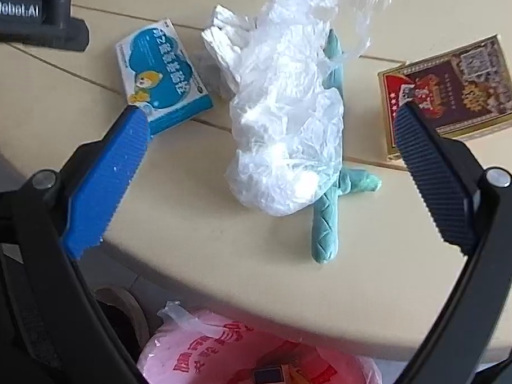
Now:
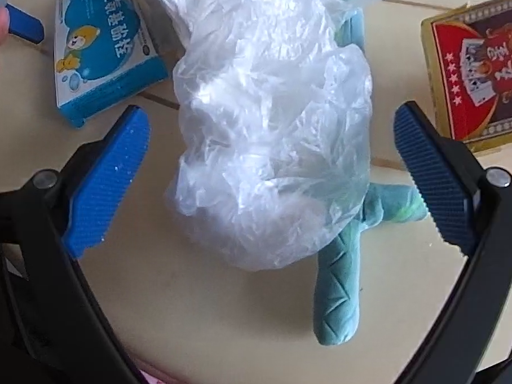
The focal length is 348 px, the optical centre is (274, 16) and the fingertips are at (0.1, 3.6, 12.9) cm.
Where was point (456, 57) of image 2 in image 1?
[396, 95]
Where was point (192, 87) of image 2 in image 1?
[243, 111]
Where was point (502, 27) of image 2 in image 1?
[426, 77]
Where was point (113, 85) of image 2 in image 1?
[177, 113]
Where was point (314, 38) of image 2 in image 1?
[311, 84]
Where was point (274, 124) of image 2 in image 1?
[289, 131]
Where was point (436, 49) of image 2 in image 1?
[385, 90]
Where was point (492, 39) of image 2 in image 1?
[419, 84]
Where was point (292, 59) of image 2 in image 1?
[298, 96]
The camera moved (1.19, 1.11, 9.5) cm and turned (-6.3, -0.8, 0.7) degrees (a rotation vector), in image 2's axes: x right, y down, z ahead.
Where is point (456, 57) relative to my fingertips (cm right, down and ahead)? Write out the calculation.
Same point in image 1: (396, 95)
Lens distortion: too large to triangulate
Depth by eye ≈ 12.4 cm
Right of the camera ≈ 7.2 cm
Down from the camera ≈ 1.6 cm
From the fingertips = (right, down, depth) - fingertips = (7.2, 1.6, 12.4) - (0.1, 3.6, 12.9) = (7.1, -2.0, -0.5) cm
Between the fingers? no
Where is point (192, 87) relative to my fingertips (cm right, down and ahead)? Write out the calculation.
Same point in image 1: (243, 111)
Lens distortion: small
With the camera's turn undone = (243, 111) rotated by (6.3, 0.8, -0.7) degrees = (249, 71)
Parallax in x = 249 - 192 = 57 px
Pixels from centre = 249 - 274 = -25 px
Depth = (focal length * move right - pixels from centre * move ahead) / parallax = (348 * 1.19 - (-25) * 9.5) / 57 = (414.12 - (-237.5)) / 57 = 651.62 / 57 = 11.4 cm
Right of the camera = (x - centre x) * depth / focal length = (192 - 274) * 11.4 / 348 = -2.7 cm
Down from the camera = (y - centre y) * depth / focal length = (87 - 16) * 11.4 / 348 = 2.3 cm
From the fingertips = (right, down, depth) - fingertips = (-2.7, 2.3, 11.4) - (0.1, 3.6, 12.9) = (-2.8, -1.3, -1.5) cm
Between the fingers? maybe
